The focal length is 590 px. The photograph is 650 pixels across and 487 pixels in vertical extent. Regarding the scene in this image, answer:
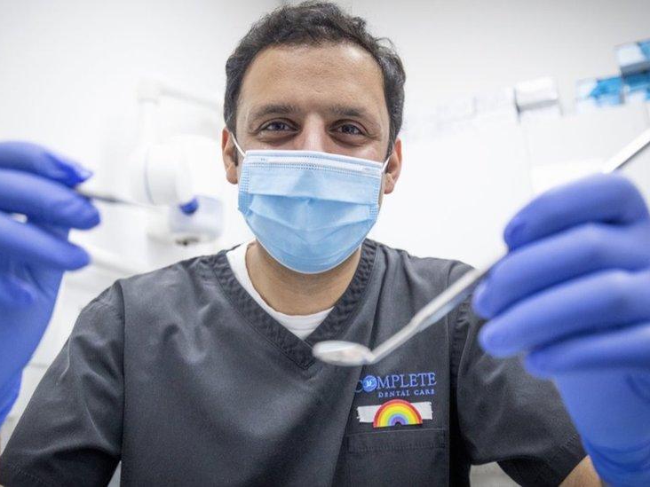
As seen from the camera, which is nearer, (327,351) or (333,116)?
(327,351)

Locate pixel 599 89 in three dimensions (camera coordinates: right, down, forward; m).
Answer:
(1.17, -0.66, 2.54)

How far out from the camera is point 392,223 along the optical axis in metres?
2.54

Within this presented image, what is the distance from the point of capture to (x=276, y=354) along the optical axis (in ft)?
3.58

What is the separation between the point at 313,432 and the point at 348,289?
0.94 feet

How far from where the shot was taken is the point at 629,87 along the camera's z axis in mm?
2504

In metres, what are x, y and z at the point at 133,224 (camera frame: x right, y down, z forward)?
(-0.61, -0.06, 1.84)

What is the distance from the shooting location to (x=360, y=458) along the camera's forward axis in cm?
104

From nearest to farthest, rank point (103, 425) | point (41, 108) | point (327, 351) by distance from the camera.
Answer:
point (327, 351)
point (103, 425)
point (41, 108)

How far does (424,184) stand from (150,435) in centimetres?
174

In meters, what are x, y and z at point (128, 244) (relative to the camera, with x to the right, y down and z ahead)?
(-0.61, 0.00, 1.80)

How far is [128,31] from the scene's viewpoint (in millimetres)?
1938

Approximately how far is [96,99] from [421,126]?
5.00 ft

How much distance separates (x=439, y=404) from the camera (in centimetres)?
108

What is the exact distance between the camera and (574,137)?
2.32 m

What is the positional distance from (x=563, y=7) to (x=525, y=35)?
0.20 meters

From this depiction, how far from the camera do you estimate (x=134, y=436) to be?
1035 mm

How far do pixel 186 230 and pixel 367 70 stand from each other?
2.79 feet

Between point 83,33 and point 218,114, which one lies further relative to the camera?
point 218,114

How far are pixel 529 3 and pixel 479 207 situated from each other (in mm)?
1168

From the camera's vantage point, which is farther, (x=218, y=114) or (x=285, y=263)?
(x=218, y=114)

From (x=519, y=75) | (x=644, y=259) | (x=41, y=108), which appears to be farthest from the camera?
(x=519, y=75)

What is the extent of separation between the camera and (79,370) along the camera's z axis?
40.6 inches
